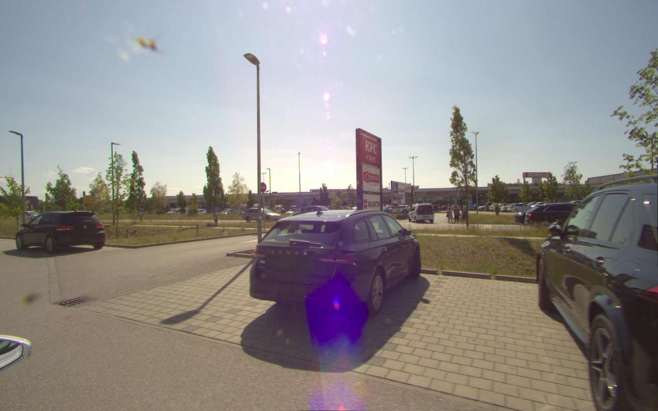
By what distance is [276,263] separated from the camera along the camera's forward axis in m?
4.42

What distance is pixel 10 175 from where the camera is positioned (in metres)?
28.4

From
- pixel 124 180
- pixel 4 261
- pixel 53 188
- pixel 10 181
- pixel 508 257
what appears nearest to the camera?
pixel 4 261

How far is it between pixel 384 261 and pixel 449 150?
1628cm

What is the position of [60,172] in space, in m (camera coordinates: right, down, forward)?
(-20.28, -2.83, 25.39)

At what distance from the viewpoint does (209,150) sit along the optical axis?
29.9m

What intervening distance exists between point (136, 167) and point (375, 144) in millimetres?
30080

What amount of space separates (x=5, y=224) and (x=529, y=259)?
47522 millimetres

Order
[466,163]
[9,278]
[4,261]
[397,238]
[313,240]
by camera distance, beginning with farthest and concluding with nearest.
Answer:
[466,163] > [4,261] > [9,278] > [397,238] > [313,240]

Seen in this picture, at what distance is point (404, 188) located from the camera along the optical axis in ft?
153

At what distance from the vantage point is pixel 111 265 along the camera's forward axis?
9078mm

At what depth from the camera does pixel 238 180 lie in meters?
55.9

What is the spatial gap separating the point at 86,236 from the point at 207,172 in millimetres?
17519

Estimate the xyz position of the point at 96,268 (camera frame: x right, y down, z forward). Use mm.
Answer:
(-6093, 1424, 8794)

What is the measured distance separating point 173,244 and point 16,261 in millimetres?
4857

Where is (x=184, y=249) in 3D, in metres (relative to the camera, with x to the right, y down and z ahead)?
(-5.35, 1.33, 12.45)

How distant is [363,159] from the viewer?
1372cm

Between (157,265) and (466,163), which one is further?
(466,163)

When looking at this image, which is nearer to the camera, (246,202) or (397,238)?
(397,238)

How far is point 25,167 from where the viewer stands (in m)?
19.9

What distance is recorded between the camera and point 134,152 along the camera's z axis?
34989mm

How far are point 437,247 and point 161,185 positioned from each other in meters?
61.6

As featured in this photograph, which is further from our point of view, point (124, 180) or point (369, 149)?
point (124, 180)
